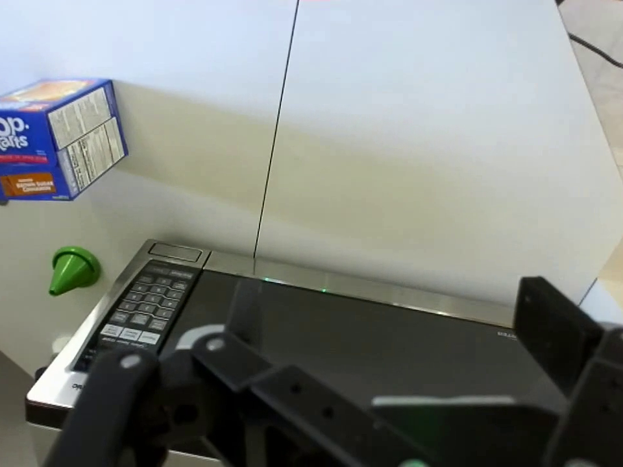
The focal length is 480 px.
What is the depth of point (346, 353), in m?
0.538
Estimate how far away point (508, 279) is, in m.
0.647
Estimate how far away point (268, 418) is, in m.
0.089
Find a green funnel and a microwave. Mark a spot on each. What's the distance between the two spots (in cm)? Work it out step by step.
Green funnel: at (72, 269), depth ≈ 71.6 cm
Microwave: at (156, 292), depth ≈ 57.4 cm
Gap across the image ≈ 17.1 cm
Depth gap = 71.6 − 57.4 = 14.2 cm
Straight-line distance = √(gap across the image² + depth gap²) = √(17.1² + 14.2²) = 22.2 cm
